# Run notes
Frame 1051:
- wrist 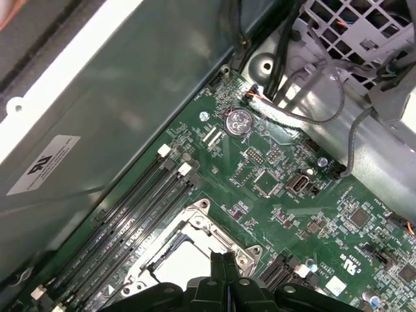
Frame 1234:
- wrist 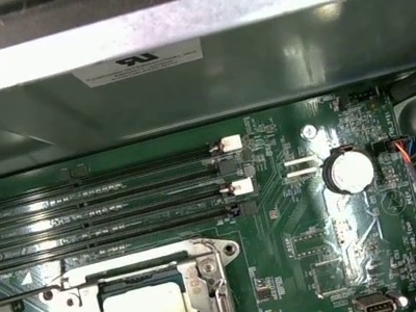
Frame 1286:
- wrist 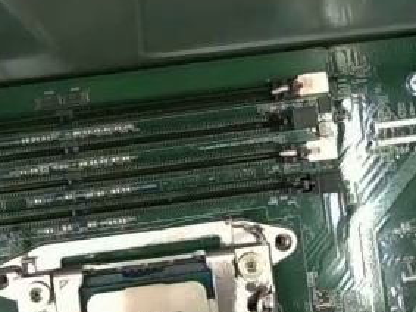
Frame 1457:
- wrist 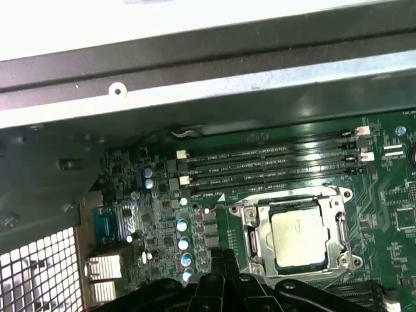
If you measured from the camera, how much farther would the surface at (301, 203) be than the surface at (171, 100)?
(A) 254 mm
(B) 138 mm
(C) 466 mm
B
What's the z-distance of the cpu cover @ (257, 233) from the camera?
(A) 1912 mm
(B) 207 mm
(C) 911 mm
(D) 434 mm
B
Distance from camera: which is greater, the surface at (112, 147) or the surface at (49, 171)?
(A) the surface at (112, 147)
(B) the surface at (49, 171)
A
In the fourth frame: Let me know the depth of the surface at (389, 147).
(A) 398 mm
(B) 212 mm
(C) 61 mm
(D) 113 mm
B
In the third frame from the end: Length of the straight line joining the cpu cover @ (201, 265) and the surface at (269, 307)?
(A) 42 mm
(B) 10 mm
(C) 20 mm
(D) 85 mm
A
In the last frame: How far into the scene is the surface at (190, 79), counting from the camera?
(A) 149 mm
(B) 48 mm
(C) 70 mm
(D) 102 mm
C
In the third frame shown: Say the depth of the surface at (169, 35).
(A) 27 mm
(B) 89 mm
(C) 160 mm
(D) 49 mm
C
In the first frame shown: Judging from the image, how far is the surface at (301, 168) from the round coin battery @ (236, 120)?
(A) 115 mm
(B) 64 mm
B
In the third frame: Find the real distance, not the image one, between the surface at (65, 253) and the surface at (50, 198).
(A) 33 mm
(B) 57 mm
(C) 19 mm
C
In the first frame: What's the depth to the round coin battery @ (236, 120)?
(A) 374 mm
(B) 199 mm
B
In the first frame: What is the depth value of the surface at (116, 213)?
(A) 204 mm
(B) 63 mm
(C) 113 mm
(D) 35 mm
A
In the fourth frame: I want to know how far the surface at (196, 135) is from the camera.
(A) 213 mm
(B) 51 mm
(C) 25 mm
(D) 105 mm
A
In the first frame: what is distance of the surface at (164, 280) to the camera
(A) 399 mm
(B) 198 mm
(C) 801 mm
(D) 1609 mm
B
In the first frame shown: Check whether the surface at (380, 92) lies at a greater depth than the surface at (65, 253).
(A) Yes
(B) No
B
